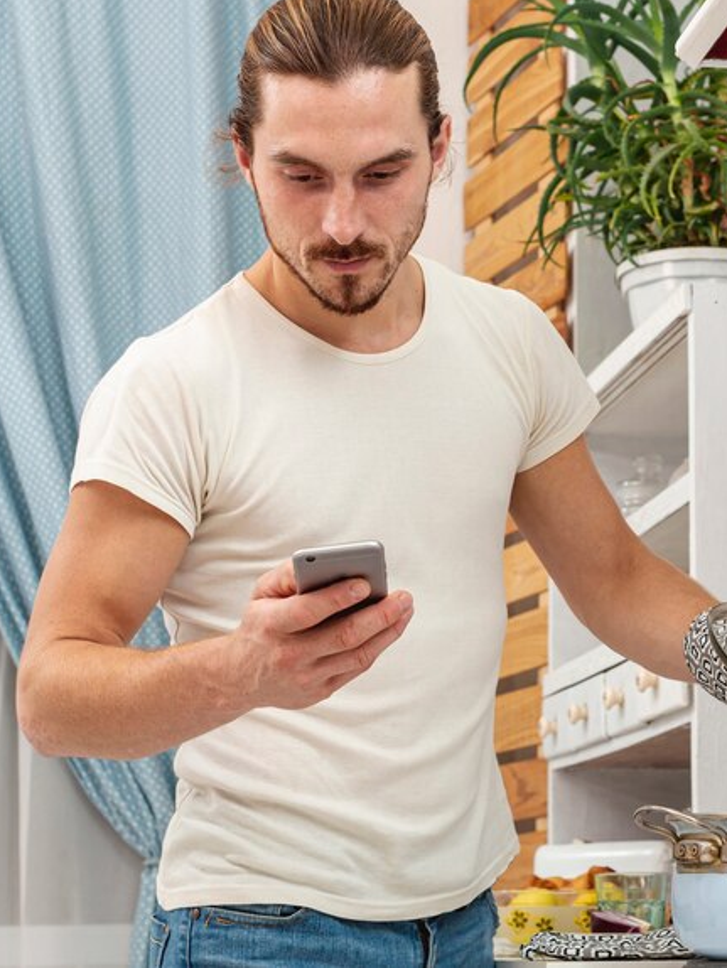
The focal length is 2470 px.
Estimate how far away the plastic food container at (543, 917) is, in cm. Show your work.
Opposite edges: (498, 909), (594, 905)
Physical size ≈ 9.1 cm
Apparent size = √((594 − 498)² + (909 − 905)²) = 96 px
Distance from the camera = focal length × physical size ÷ apparent size = 2470 × 9.1 ÷ 96 = 234.1 cm
